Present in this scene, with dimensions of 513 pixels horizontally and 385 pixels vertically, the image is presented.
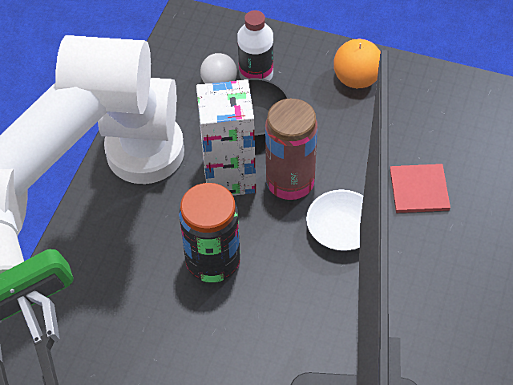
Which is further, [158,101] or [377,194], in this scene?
[158,101]

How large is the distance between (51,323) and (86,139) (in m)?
1.689

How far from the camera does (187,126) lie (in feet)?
5.336

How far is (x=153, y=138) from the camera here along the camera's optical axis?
149.4 cm

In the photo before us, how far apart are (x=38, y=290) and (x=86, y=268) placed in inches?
13.51

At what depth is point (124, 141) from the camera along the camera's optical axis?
1.533 m

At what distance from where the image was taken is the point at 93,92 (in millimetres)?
1246

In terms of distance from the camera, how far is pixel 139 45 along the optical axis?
1.252 m

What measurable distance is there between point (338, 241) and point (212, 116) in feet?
0.848

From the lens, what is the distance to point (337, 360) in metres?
1.400

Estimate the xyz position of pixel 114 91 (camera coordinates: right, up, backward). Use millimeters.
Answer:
(-166, 118, -1241)

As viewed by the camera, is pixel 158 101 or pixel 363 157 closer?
pixel 158 101

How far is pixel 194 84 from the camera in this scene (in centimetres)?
167.4

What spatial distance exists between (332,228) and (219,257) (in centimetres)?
18.8

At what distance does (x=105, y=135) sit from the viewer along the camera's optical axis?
1501mm

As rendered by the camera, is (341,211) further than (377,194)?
Yes

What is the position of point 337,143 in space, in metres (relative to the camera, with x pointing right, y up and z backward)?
(0.122, 0.073, -1.603)
